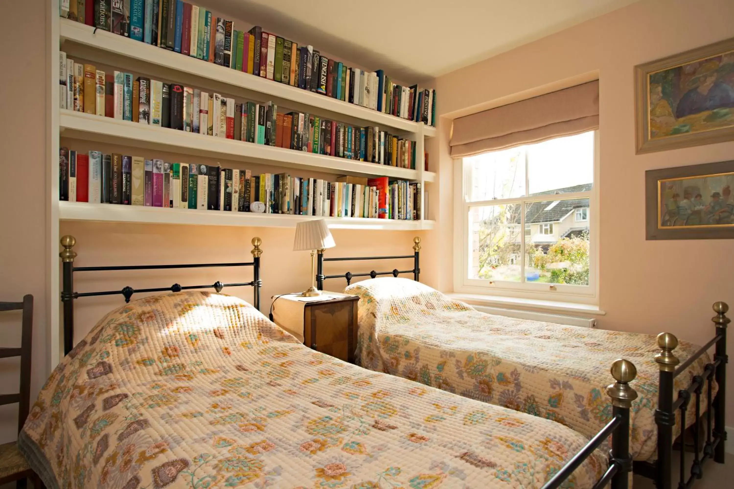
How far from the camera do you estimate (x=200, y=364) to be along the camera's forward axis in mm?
1804

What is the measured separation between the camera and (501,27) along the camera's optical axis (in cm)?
285

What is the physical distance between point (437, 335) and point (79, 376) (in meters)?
1.68

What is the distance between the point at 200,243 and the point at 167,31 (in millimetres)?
1147

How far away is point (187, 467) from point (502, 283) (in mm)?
2888

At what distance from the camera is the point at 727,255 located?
2.27m

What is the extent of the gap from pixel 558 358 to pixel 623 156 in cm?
146

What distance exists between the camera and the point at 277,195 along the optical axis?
2674 millimetres

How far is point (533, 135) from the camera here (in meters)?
3.17

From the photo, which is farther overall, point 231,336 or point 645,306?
point 645,306

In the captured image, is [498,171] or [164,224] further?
[498,171]

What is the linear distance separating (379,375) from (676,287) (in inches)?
73.7

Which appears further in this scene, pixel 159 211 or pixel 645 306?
pixel 645 306

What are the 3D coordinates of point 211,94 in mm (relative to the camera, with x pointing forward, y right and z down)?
(2385, -871, -838)

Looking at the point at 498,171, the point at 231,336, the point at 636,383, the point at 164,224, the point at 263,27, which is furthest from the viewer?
the point at 498,171

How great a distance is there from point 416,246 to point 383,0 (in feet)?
6.19

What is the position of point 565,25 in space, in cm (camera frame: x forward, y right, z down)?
(287, 133, -147)

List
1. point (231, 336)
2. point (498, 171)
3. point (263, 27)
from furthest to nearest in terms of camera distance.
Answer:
point (498, 171)
point (263, 27)
point (231, 336)

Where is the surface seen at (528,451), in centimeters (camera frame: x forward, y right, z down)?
(111, 42, 54)

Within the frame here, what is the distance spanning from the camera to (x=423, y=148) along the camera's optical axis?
356 cm

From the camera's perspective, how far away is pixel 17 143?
1.88m

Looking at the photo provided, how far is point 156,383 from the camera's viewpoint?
1589 millimetres

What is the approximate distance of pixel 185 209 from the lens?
2.26 meters
